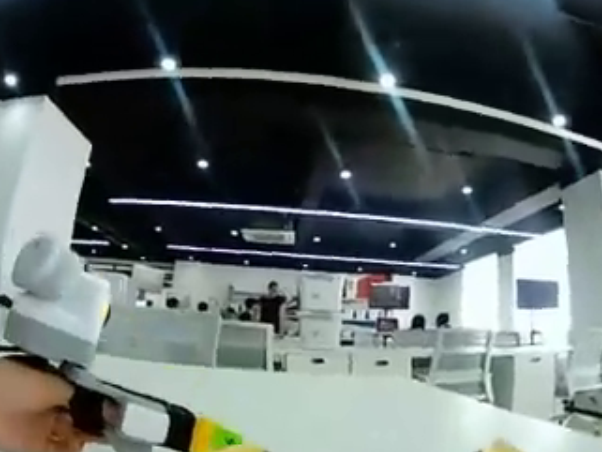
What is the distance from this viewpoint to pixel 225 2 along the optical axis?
8.101 ft

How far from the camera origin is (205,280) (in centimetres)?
559.9

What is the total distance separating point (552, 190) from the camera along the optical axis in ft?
14.794

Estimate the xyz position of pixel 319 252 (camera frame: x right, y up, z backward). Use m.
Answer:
(0.267, -0.377, -5.649)

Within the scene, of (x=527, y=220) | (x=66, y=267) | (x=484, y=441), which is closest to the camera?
(x=66, y=267)

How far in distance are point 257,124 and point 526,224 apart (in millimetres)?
4278

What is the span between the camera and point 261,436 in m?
0.407

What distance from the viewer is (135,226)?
5.813 meters

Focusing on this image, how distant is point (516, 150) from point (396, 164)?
1376mm

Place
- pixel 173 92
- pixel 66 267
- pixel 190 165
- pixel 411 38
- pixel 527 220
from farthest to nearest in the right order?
pixel 527 220, pixel 190 165, pixel 173 92, pixel 411 38, pixel 66 267

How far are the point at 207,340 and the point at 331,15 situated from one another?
2354 millimetres

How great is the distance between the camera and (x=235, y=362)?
229.4 cm

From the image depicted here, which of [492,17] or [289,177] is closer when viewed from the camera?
[492,17]

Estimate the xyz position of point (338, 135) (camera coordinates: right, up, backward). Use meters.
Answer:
(0.369, 0.933, -4.014)

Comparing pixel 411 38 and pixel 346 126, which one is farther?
pixel 346 126

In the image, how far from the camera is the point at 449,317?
16.254 ft

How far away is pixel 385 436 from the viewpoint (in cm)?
42.2

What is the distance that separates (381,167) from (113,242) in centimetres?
420.5

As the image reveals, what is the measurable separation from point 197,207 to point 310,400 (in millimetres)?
5140

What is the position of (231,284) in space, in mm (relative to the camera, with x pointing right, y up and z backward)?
(-1007, -817, -5594)

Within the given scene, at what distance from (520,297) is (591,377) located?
1.660m

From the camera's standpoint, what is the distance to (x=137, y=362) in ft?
3.196

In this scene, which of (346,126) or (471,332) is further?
(346,126)
